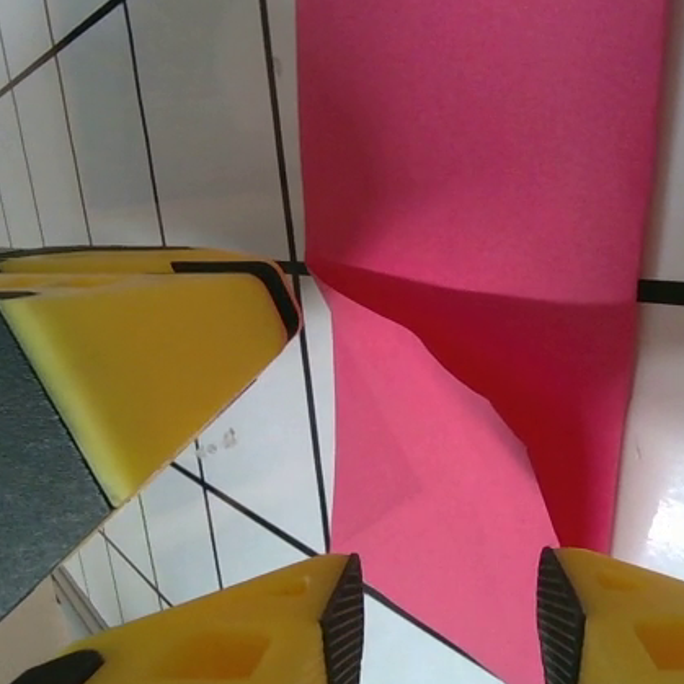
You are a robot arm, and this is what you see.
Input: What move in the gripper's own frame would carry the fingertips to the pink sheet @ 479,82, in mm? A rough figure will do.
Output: The pink sheet @ 479,82 is 6 millimeters right, 62 millimeters up and 69 millimeters forward.
